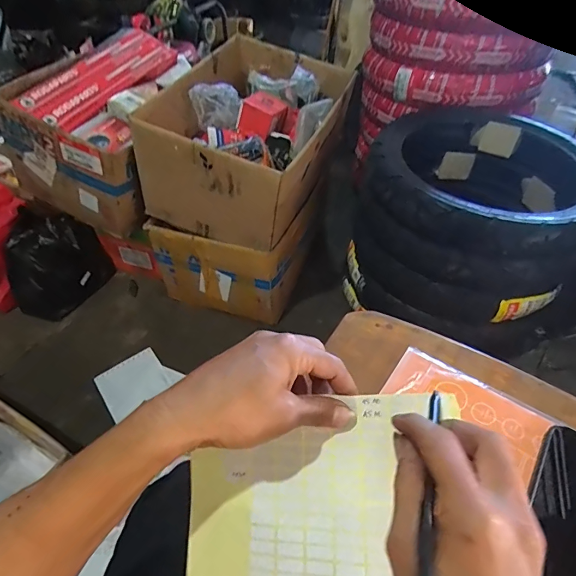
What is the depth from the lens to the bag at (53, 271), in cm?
105.3
